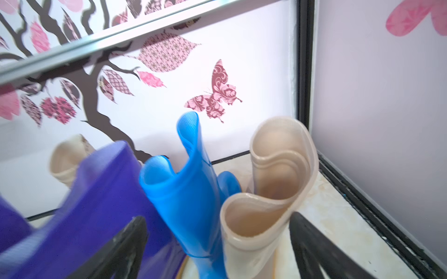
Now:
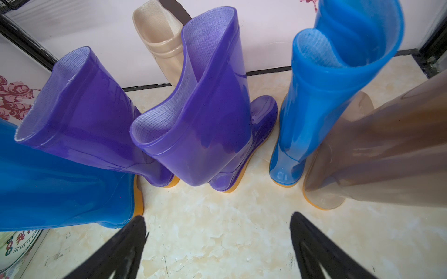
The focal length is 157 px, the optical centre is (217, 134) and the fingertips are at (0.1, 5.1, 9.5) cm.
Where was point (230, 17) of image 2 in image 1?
[120, 150]
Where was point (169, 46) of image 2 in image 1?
[72, 174]
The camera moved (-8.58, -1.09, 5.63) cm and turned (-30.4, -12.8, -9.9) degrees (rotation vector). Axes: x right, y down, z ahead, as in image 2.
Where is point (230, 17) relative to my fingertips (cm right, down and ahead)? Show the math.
In image 1: (120, 150)
Lens distortion: small
Corrected for the turn = (120, 150) rotated by (30.4, 12.8, 9.9) degrees = (162, 50)
Parallax in x = 162 - 230 = -68 px
Pixels from centre = 162 - 217 = -55 px
Depth = (focal length · move right - pixels from centre · move ahead) / parallax = (157 · (-8.58) - (-55) · 5.63) / (-68) = (-1347.06 - (-309.65)) / (-68) = -1037.41 / (-68) = 15.3 cm
Right of the camera ≈ 1.2 cm
Down from the camera ≈ -10.6 cm
From the fingertips = (right, down, depth) - fingertips = (1.2, -10.6, 15.3) - (0.1, 5.1, 9.5) = (1.1, -15.7, 5.8) cm
Would closing now pinch that exact spot? no
